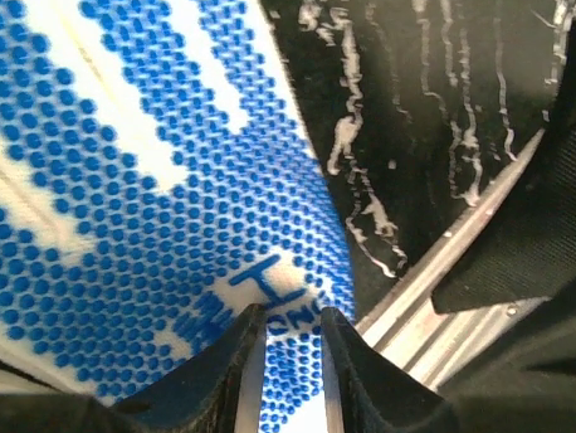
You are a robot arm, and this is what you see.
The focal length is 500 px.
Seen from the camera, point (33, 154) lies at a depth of 10.3 centimeters.
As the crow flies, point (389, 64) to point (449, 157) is 5.9 centimeters.
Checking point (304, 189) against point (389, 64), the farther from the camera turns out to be point (389, 64).
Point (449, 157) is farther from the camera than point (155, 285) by 9.6 centimeters.
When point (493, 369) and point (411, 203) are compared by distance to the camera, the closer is point (493, 369).
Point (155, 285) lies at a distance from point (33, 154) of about 4.2 centimeters.
